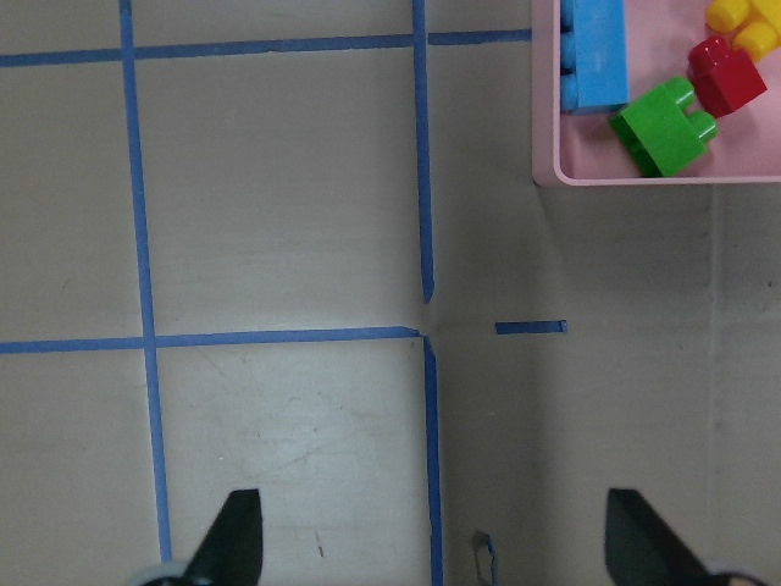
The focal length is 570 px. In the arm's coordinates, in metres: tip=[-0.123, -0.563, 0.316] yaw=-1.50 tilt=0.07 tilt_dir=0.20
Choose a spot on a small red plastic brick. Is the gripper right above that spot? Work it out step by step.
Small red plastic brick: pixel (725, 78)
Going straight down, the gripper lands at: (415, 346)
Error right in the picture ≈ 0.236 m
Error up in the picture ≈ 0.203 m
Picture right, in the arm's axes = (cos(yaw), sin(yaw)) = (cos(-1.50), sin(-1.50)) = (0.071, -0.997)
Picture up, in the arm's axes = (-sin(yaw), cos(yaw)) = (0.997, 0.071)
Move = error right · picture right + error up · picture up = 0.236 · (0.071, -0.997) + 0.203 · (0.997, 0.071) = (0.219, -0.221) m
New position = tip + move = (-0.123, -0.563) + (0.219, -0.221) = (0.096, -0.784) m
Length of the move = √(0.219² + (-0.221)²) = 0.311 m
Lined up (within 0.02 m)? 0.311 ≥ 0.02, so no
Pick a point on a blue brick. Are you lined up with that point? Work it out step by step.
Blue brick: pixel (594, 78)
Going straight down, the gripper lands at: (415, 346)
Error right in the picture ≈ 0.138 m
Error up in the picture ≈ 0.205 m
Picture right, in the arm's axes = (cos(yaw), sin(yaw)) = (cos(-1.50), sin(-1.50)) = (0.071, -0.997)
Picture up, in the arm's axes = (-sin(yaw), cos(yaw)) = (0.997, 0.071)
Move = error right · picture right + error up · picture up = 0.138 · (0.071, -0.997) + 0.205 · (0.997, 0.071) = (0.214, -0.123) m
New position = tip + move = (-0.123, -0.563) + (0.214, -0.123) = (0.091, -0.686) m
Length of the move = √(0.214² + (-0.123)²) = 0.247 m
Lined up (within 0.02 m)? 0.247 ≥ 0.02, so no
